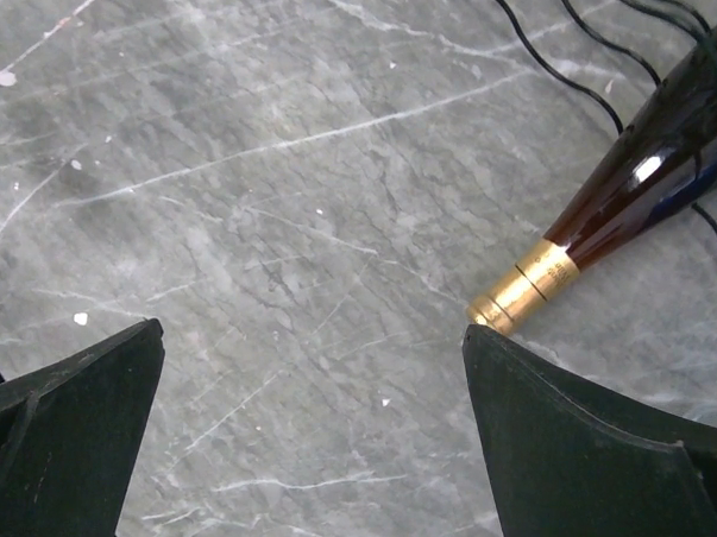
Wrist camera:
<question>Give the 3D distance separating the surface at (x=132, y=209) and the surface at (x=545, y=96). Roughly is fine.</question>
<answer>about 11 inches</answer>
<question>What's the depth to the surface at (x=545, y=96)? Roughly is fine.</question>
<answer>about 13 inches</answer>
<question>What's the z-distance of the surface at (x=132, y=209) from the camera? Roughly is fine.</question>
<answer>about 14 inches</answer>
<question>What's the 3D distance the surface at (x=648, y=450) to the surface at (x=519, y=29)? Roughly is fine.</question>
<answer>about 13 inches</answer>
